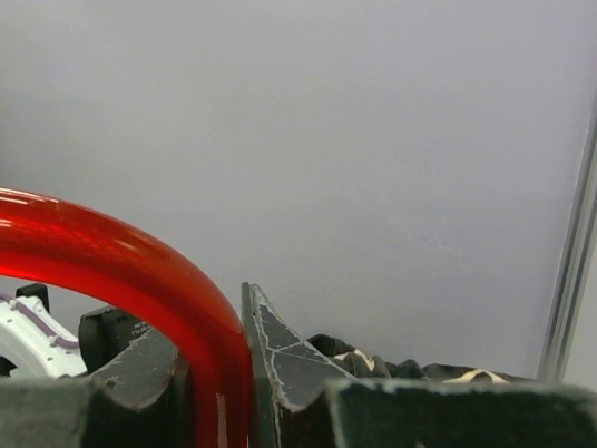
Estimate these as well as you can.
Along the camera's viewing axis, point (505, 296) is 904 millimetres out.
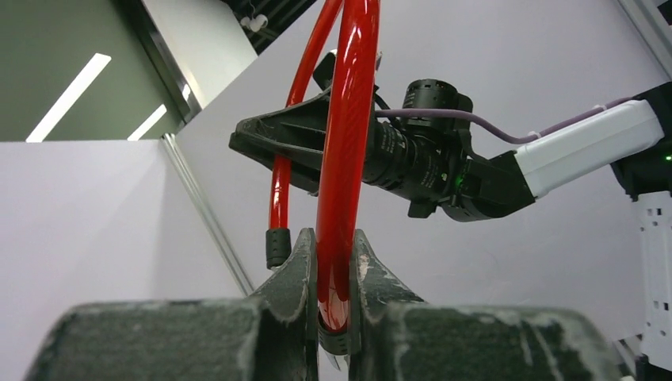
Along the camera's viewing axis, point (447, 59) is 700 millimetres out.
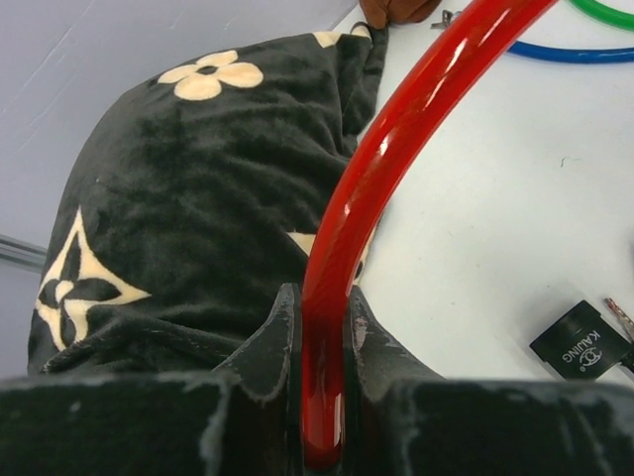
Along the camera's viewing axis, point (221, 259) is 345 millimetres out.
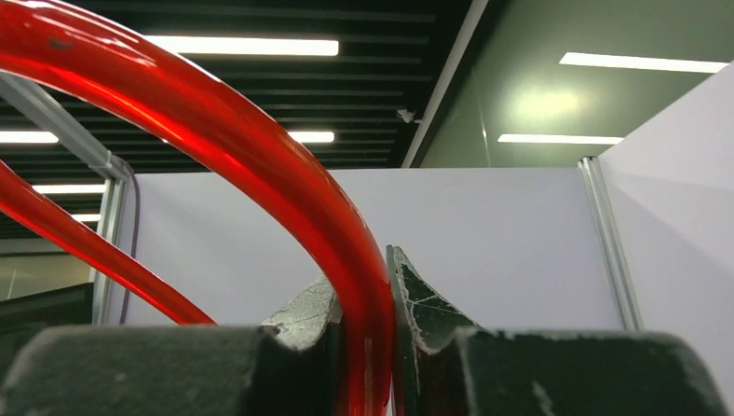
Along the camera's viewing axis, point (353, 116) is 2280 millimetres out.
